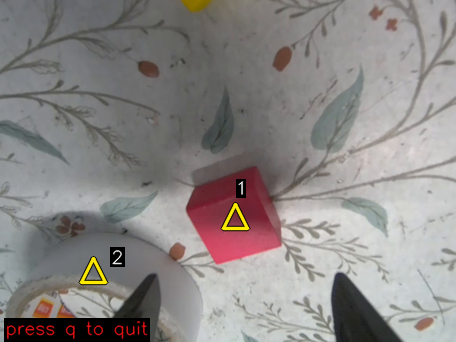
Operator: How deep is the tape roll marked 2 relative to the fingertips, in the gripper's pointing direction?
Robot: Estimated 0.8 in.
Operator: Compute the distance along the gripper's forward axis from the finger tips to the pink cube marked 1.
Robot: 0.8 in along the approach axis.
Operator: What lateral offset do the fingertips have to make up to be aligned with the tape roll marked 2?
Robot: Close to 2.5 in left.
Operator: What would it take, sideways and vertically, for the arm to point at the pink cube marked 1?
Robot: Move 0.1 in left and 0.6 in up to align with the pink cube marked 1.
